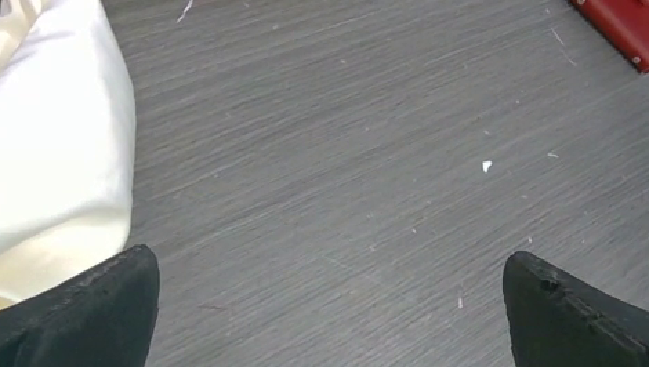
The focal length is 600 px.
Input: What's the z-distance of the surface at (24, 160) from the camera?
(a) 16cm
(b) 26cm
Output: b
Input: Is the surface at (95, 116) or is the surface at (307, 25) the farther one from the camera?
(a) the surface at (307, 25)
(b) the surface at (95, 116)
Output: a
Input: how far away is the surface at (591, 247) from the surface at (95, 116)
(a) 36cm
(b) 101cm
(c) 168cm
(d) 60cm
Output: a
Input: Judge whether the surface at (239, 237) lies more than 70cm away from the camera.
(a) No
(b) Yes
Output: a
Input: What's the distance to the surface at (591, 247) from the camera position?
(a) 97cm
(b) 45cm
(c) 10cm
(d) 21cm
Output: b
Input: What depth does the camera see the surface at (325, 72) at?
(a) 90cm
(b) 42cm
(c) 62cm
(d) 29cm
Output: b
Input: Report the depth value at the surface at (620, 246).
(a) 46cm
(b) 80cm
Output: a
